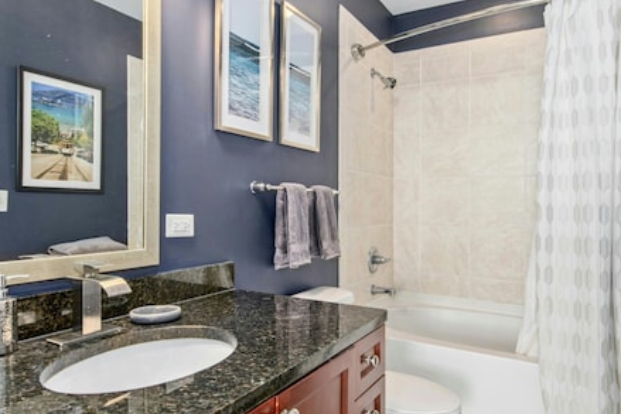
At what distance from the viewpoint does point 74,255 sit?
1.07 m

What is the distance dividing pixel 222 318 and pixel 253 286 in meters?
0.53

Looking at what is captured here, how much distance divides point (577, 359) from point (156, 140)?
1.96 metres

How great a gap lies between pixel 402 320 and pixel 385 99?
4.94 feet

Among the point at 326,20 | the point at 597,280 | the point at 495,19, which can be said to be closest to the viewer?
the point at 597,280

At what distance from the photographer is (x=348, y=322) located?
112 centimetres

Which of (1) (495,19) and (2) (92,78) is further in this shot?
(1) (495,19)

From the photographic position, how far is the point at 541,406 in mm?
1950

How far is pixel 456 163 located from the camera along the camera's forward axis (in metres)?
2.87

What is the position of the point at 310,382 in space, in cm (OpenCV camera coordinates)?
(0, 37, 90)

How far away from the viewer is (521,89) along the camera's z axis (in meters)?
2.66

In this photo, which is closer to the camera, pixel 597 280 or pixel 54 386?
pixel 54 386

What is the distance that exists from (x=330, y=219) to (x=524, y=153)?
4.86 ft

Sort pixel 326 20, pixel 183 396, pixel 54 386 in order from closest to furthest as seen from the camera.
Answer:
pixel 183 396, pixel 54 386, pixel 326 20

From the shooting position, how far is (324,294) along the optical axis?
196 centimetres

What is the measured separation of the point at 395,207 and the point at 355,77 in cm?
100

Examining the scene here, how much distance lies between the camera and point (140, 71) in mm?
1248

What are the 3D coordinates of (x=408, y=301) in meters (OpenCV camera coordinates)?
(0.68, 0.67, 2.98)

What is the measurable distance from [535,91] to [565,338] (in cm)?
151

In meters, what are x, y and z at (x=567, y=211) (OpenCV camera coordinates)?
(1.19, 0.02, 1.96)

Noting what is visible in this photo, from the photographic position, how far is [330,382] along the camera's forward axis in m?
0.98

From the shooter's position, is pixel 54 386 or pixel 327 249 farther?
pixel 327 249

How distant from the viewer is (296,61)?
1.96 metres
